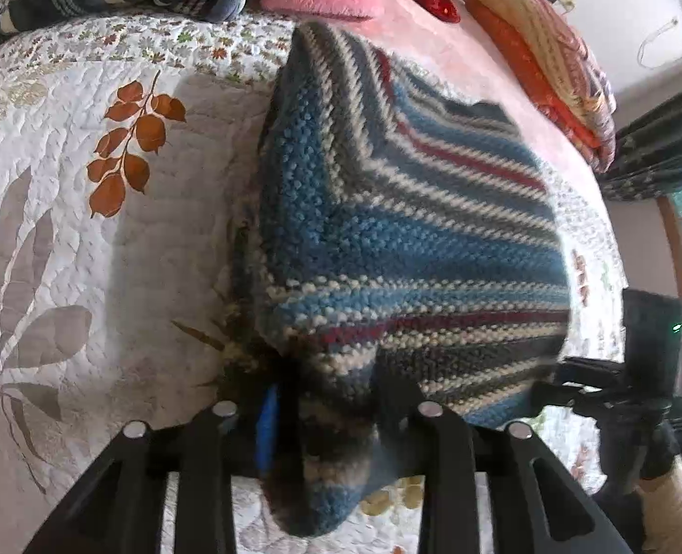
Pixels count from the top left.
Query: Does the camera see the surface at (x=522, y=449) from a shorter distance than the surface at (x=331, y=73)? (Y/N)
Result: Y.
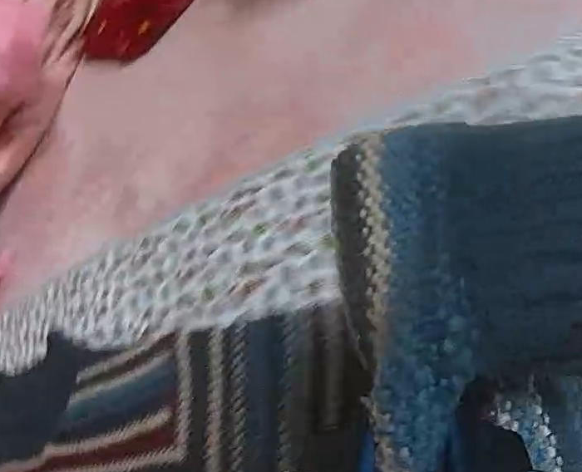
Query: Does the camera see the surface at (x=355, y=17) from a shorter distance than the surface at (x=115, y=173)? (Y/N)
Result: Y.
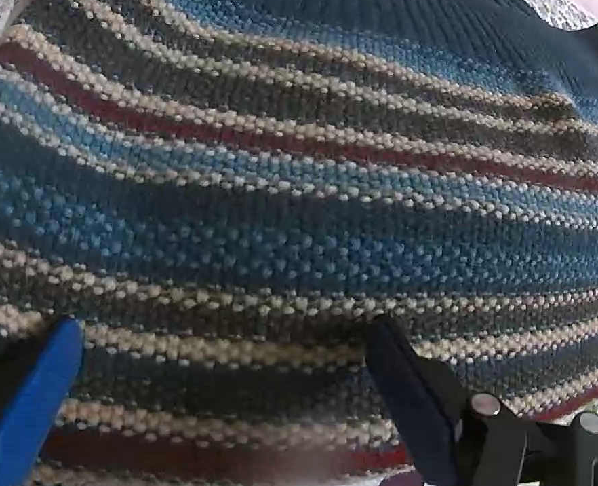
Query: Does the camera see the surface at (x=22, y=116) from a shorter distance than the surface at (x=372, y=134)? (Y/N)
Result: Y.
